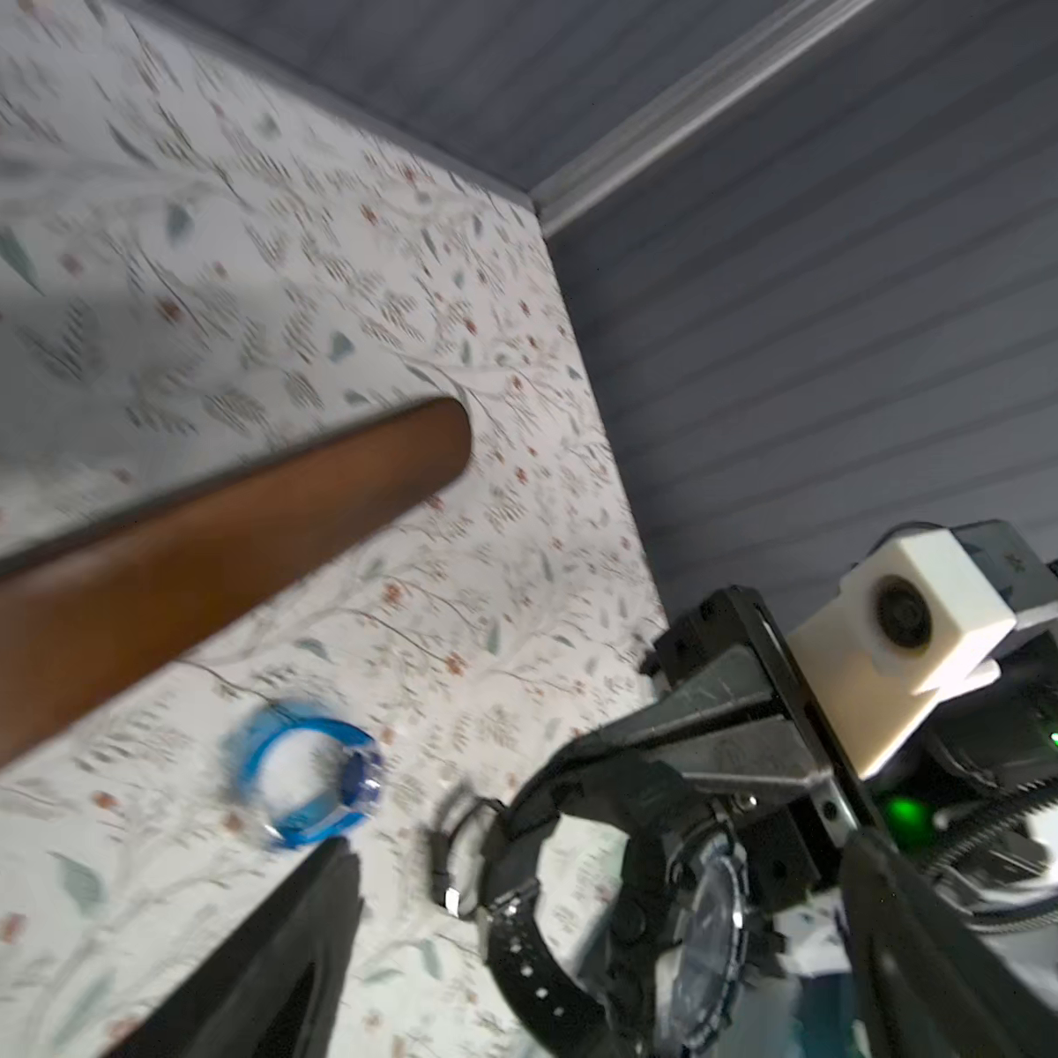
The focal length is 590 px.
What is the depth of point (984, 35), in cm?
59.7
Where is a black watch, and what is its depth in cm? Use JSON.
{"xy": [697, 915], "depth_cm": 13.3}
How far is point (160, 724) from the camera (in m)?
0.300
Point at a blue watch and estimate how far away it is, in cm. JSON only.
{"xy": [311, 778], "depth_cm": 35.5}
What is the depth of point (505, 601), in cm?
53.8
